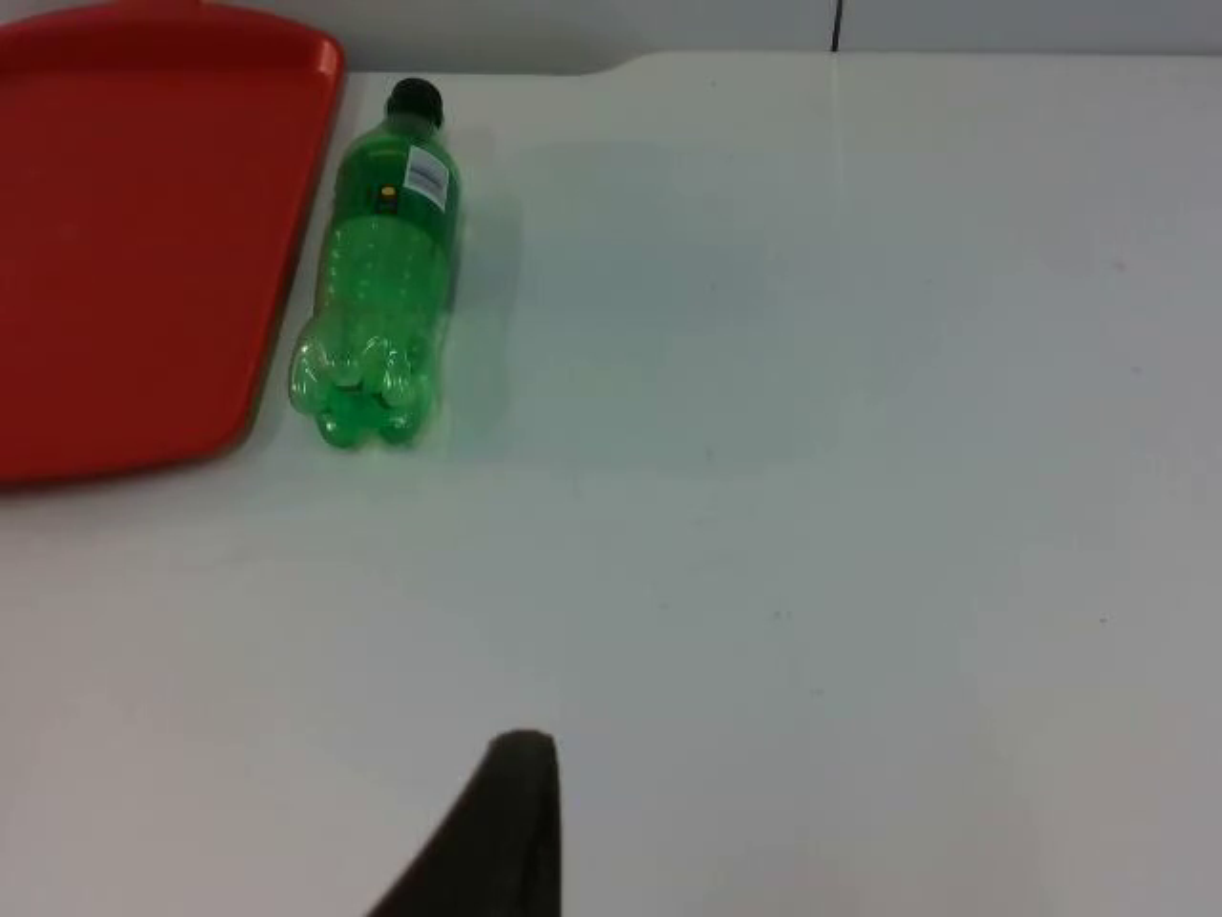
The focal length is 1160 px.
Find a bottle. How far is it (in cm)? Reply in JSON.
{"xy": [363, 377], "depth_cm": 48.7}
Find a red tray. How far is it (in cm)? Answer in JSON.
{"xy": [167, 123], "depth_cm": 68.0}
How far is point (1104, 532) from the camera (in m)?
0.472
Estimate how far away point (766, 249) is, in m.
0.595
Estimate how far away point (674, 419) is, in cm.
52.1
